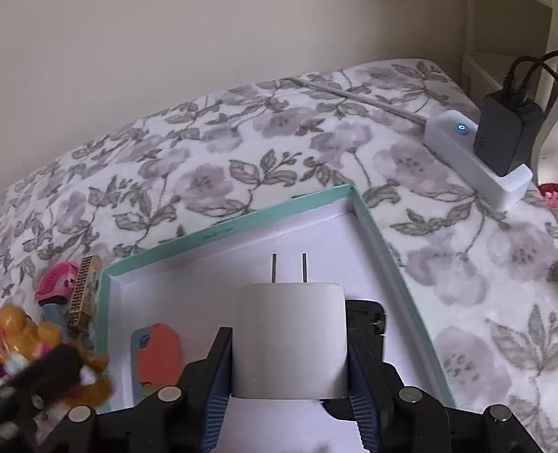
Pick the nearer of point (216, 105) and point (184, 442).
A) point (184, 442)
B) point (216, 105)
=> A
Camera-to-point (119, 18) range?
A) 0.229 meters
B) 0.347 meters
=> B
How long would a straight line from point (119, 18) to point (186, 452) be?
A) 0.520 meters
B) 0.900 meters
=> A
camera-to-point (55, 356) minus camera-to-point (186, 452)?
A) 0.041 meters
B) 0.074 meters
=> A
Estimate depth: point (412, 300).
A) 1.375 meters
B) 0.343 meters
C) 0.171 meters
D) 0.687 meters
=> C
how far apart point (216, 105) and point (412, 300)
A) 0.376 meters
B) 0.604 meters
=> A
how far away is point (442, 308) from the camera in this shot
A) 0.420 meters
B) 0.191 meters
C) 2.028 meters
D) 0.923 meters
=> B
